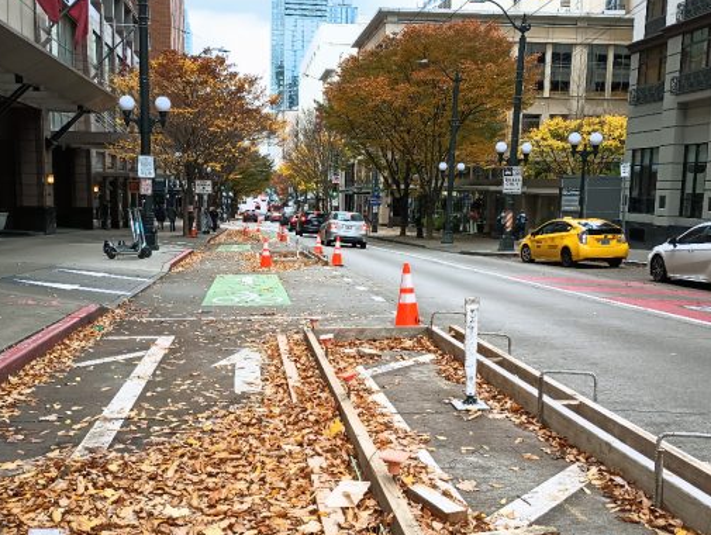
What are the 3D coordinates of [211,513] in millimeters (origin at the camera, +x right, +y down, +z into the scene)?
(-835, 1429, 4439)

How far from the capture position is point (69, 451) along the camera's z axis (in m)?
5.57

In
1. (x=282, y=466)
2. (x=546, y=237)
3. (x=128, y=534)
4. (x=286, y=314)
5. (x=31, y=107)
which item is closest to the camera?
(x=128, y=534)

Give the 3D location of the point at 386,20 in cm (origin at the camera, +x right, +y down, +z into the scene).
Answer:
(269, -2177, 7014)

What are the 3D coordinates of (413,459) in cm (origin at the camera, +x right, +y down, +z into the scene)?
(40, 132, 531)

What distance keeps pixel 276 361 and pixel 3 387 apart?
9.63 feet

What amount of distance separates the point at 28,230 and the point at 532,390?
106 ft

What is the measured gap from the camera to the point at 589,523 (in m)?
4.33

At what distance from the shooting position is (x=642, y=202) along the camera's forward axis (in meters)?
37.5

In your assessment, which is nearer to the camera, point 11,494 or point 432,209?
point 11,494

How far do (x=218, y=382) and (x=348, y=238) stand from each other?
2774 centimetres

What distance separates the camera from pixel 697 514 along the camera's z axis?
13.3ft

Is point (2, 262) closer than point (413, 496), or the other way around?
point (413, 496)

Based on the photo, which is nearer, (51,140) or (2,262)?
(2,262)

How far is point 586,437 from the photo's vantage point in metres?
5.40

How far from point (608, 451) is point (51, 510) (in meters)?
3.48

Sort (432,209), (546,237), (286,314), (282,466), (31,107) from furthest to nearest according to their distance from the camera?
(432,209) → (31,107) → (546,237) → (286,314) → (282,466)

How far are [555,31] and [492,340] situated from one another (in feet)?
202

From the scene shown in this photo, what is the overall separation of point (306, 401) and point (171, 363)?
2472mm

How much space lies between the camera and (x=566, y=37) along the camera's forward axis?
66.4 m

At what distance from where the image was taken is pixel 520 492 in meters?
4.80

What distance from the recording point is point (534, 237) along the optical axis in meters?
27.2

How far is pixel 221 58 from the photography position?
40.7 meters
